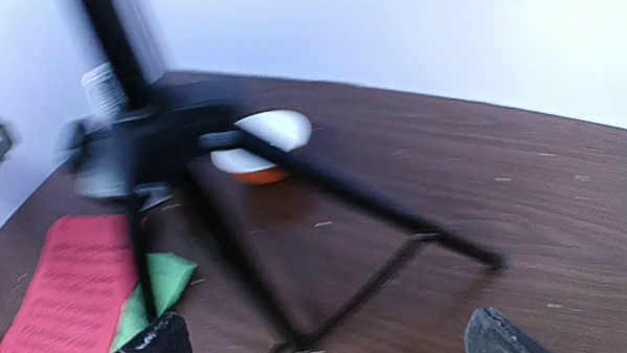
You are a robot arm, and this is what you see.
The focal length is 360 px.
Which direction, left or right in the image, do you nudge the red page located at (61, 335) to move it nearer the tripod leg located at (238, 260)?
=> right
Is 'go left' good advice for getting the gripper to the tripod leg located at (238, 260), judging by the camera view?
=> yes
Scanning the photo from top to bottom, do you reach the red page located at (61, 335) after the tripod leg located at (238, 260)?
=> yes
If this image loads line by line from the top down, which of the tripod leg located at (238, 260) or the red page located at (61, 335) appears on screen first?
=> the tripod leg
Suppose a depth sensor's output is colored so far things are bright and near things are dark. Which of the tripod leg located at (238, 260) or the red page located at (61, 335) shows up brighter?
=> the red page
